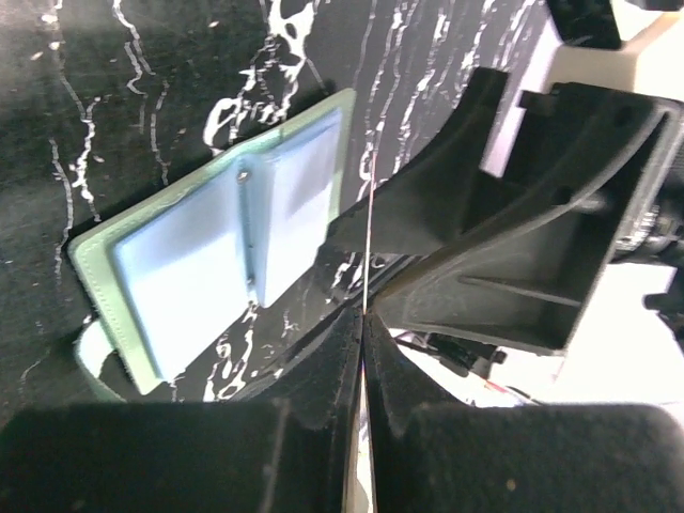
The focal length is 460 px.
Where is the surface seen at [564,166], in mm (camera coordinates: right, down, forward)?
(84, -34, 170)

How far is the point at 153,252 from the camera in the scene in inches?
7.07

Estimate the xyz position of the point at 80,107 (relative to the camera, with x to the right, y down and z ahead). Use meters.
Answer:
(-0.076, -0.043, 0.138)

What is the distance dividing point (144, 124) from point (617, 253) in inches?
8.23

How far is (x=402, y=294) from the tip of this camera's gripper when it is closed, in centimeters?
2.9

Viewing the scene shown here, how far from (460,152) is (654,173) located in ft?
0.297

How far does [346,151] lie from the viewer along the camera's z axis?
29.1 centimetres

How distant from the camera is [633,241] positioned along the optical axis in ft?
0.676

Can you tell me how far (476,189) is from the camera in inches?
9.31

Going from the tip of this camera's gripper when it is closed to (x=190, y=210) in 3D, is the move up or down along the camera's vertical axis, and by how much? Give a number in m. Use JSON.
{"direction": "up", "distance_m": 0.038}

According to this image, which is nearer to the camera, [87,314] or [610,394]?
[87,314]

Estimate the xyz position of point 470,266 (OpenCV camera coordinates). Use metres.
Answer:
(0.050, 0.004, 0.177)

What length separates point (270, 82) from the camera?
20.1cm

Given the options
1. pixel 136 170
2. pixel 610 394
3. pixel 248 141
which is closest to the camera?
pixel 136 170

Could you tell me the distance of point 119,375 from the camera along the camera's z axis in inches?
8.35

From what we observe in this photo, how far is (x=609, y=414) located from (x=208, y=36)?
0.171 meters

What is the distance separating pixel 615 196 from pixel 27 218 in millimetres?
198

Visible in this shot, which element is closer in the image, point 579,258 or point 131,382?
point 579,258

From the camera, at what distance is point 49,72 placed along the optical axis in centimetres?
12.7

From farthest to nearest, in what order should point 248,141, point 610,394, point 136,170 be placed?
point 610,394
point 248,141
point 136,170

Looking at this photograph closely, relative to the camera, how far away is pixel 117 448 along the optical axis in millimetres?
32

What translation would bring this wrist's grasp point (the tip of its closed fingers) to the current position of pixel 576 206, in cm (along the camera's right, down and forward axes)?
(8.2, -3.8, 2.0)

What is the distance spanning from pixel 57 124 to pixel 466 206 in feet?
0.595

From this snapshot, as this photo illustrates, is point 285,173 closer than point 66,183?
No

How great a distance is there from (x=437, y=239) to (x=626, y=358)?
314 millimetres

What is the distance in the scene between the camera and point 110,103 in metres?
0.146

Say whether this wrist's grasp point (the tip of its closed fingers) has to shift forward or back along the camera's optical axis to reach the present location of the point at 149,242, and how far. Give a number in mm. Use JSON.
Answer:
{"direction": "forward", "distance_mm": 27}
